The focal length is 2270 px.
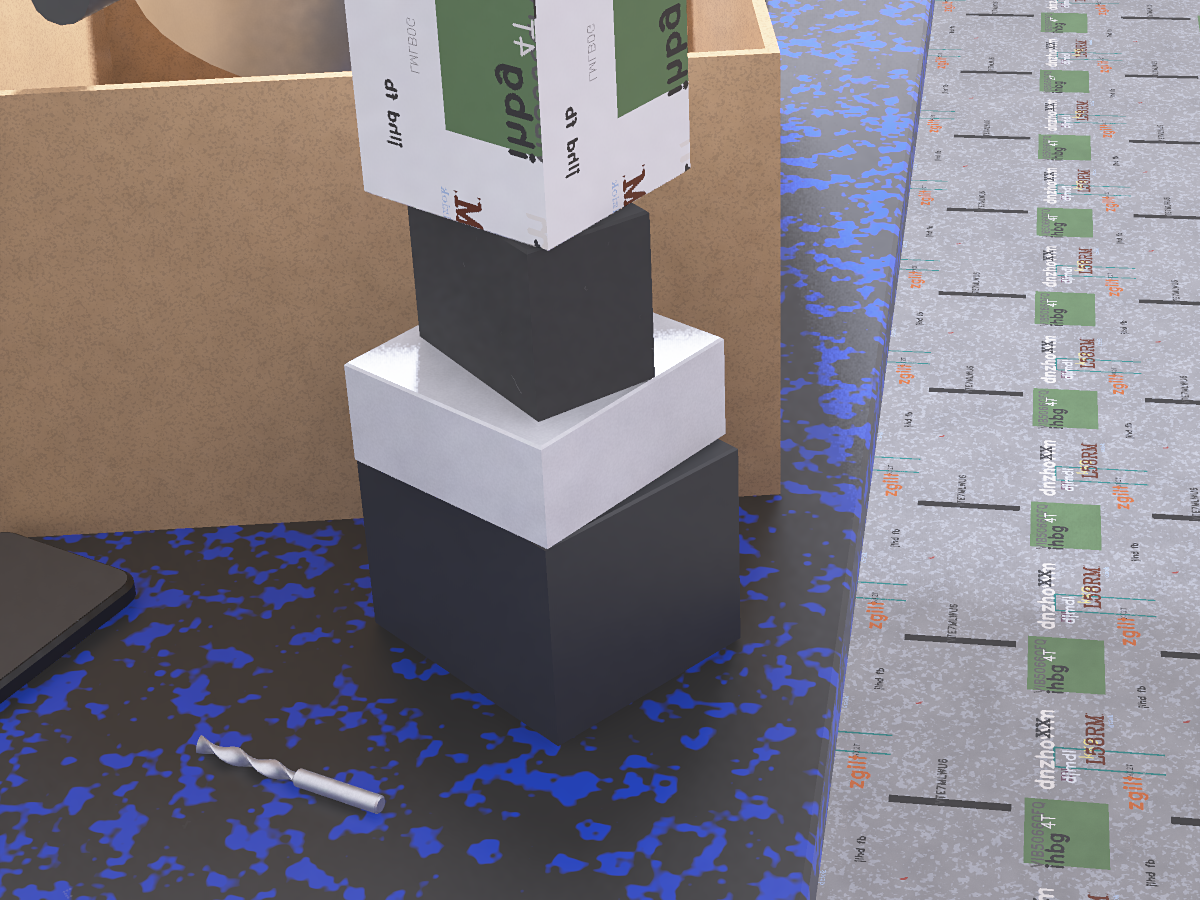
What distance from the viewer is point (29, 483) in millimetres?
810

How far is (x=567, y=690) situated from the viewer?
69.8 cm

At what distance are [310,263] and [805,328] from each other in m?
0.24

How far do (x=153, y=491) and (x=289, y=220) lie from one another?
0.12 metres

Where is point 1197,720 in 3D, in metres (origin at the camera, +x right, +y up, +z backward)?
(0.531, -0.240, -2.016)

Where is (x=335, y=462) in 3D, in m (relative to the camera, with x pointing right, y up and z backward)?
(-0.095, -0.004, -0.811)

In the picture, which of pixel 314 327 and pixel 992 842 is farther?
pixel 992 842

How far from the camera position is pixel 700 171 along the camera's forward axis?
2.487ft

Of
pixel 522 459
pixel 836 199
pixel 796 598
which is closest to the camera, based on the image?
pixel 522 459

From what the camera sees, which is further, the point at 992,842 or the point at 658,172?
the point at 992,842

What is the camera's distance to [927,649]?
212.3 cm

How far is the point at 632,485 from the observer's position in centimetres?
68.7

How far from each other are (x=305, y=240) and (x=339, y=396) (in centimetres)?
6.1

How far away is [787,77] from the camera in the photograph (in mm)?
1165

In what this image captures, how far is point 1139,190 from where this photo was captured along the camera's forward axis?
2.96 meters

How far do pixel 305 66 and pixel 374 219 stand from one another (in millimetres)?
191

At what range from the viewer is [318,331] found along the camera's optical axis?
783 mm
